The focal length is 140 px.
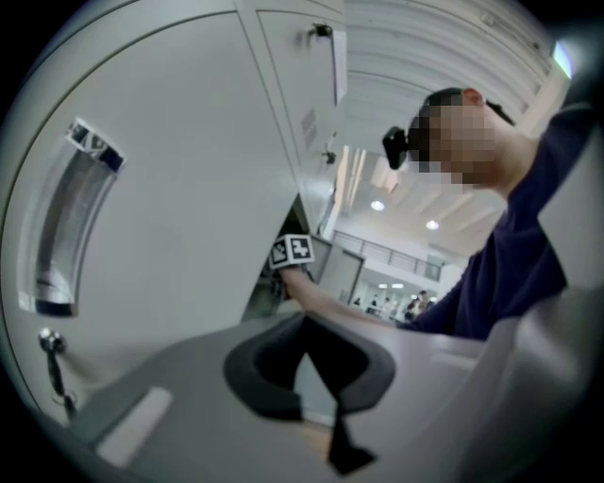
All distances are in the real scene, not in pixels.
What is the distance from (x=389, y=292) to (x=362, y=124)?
6258mm

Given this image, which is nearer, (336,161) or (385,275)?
(336,161)

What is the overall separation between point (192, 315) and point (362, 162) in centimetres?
511.8

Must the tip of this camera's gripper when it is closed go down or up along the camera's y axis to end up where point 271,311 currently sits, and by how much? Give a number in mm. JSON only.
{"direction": "down", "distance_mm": 209}

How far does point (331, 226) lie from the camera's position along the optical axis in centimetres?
570.6

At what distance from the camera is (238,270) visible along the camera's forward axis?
0.19 meters

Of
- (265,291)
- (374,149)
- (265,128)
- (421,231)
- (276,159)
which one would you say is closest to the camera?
(265,128)

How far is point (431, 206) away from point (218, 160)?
20.603 feet

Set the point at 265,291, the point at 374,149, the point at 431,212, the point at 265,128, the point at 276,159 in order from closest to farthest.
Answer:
the point at 265,128, the point at 276,159, the point at 265,291, the point at 374,149, the point at 431,212

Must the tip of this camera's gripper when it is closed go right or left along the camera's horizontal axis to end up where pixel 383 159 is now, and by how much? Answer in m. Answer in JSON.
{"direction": "right", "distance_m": 2.475}

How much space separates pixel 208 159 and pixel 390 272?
6454 millimetres

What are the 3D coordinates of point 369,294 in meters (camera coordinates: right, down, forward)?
(2.711, 2.197, 5.309)

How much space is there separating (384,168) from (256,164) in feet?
16.93

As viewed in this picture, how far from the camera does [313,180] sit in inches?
14.59

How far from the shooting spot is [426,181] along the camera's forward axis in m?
3.54

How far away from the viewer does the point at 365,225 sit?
590.0 cm

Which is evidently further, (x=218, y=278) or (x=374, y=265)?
(x=374, y=265)

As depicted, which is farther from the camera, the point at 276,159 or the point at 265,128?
the point at 276,159

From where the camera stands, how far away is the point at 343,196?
5817 millimetres

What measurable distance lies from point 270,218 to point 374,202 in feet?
20.40

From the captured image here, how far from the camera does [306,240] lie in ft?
1.10

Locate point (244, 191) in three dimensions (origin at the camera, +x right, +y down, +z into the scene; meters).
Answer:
(-0.068, -0.058, 0.155)

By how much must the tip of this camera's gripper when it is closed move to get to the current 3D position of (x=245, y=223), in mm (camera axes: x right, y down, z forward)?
(-83, -77, 67)

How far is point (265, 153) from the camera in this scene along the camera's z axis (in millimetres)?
161

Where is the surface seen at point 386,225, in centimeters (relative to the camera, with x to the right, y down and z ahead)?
(363.6, -66.9, 567.7)

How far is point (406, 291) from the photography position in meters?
5.26

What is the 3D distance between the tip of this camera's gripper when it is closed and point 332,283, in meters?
0.43
